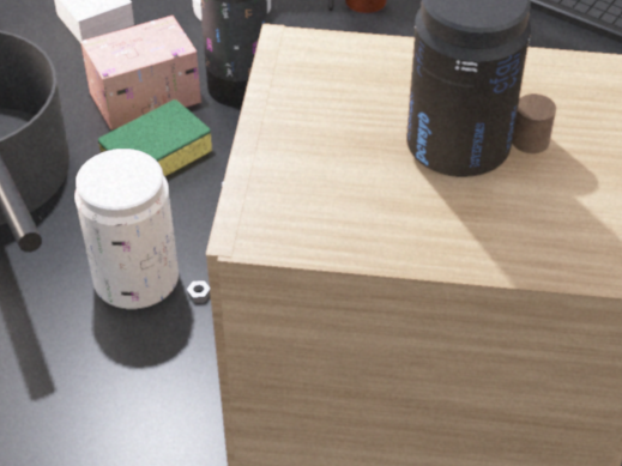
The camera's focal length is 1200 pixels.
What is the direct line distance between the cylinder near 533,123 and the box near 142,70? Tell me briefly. Just about 27.9 inches.
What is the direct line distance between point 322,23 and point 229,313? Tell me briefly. Just about 34.2 inches.
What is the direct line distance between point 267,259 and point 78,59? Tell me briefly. Just about 33.9 inches.
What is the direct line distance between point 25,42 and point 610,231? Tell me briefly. Just about 32.2 inches.
